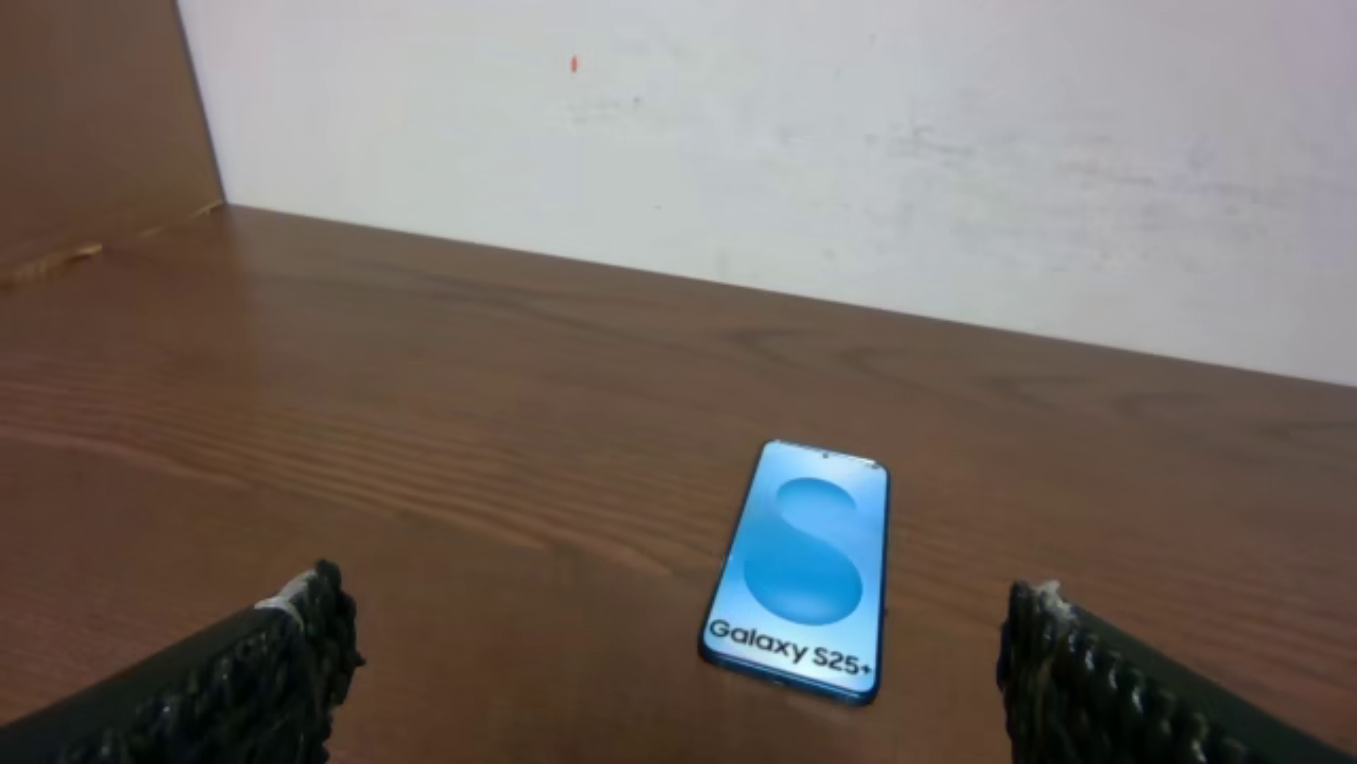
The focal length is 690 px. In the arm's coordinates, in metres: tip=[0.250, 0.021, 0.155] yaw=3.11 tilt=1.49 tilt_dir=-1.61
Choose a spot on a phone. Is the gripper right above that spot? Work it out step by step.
Phone: pixel (798, 597)
Where the gripper would land: below the picture
Gap right in the picture ≈ 0.067 m
Gap up in the picture ≈ 0.150 m
Picture right, in the arm's axes = (cos(yaw), sin(yaw)) = (cos(3.11), sin(3.11)) = (-1.000, 0.032)
Picture up, in the arm's axes = (-sin(yaw), cos(yaw)) = (-0.032, -1.000)
Move = gap right * picture right + gap up * picture up = 0.067 * (-1.000, 0.032) + 0.150 * (-0.032, -1.000) = (-0.072, -0.148) m
New position = tip + move = (0.250, 0.021) + (-0.072, -0.148) = (0.178, -0.127) m
Length of the move = sqrt((-0.072)^2 + (-0.148)^2) = 0.165 m
Lined up (within 0.02 m)? 0.165 >= 0.02, so no
